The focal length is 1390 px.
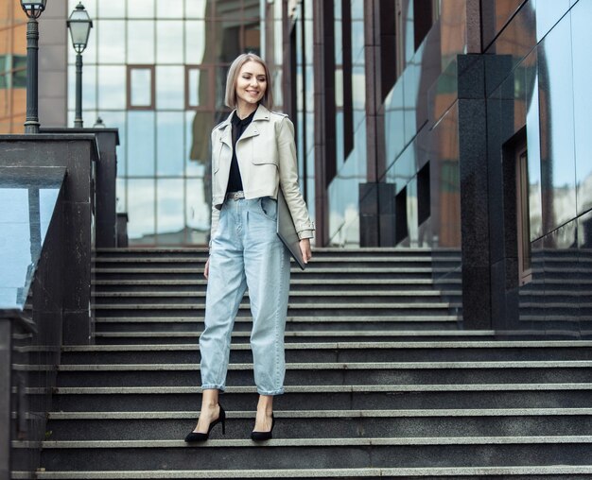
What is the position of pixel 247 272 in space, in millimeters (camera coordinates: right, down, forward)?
(-282, 189, 8070)

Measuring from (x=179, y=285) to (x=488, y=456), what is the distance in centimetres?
575

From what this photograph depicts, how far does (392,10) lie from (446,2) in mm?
7611

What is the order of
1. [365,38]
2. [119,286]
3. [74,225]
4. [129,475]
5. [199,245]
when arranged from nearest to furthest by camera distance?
[129,475]
[74,225]
[119,286]
[365,38]
[199,245]

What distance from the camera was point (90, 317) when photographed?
393 inches

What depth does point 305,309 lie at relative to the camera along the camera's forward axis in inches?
487

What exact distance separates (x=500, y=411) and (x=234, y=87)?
8.24 ft

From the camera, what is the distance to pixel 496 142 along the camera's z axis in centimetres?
1327

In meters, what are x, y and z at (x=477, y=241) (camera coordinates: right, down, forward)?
(1.75, 0.01, 13.48)

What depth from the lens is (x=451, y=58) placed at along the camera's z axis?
14.7 metres

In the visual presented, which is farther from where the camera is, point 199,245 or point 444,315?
point 199,245

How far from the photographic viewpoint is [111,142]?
17.5 m

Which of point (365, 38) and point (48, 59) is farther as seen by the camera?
point (48, 59)

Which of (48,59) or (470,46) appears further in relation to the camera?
(48,59)

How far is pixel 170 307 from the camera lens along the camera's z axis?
12.1 metres

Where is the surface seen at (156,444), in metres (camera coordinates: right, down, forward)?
(-0.79, 1.16, 7.89)

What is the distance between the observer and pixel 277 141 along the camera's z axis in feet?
26.6

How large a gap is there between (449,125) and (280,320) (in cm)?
652

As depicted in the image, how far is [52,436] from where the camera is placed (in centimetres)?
829

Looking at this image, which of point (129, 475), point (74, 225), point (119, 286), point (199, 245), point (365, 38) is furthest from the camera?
point (199, 245)

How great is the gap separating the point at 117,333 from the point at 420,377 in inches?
105

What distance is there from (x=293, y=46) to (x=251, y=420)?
30.8 meters

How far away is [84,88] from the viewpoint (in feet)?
152
